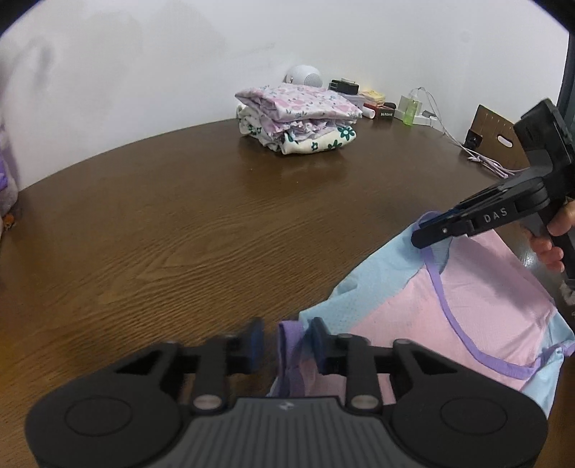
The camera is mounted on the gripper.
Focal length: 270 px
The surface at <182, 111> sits 44.9 cm from the camera.
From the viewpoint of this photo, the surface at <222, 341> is 9.4 cm away.
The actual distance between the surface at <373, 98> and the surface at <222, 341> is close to 84.5 cm.
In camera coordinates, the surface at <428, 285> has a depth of 22.2 cm.
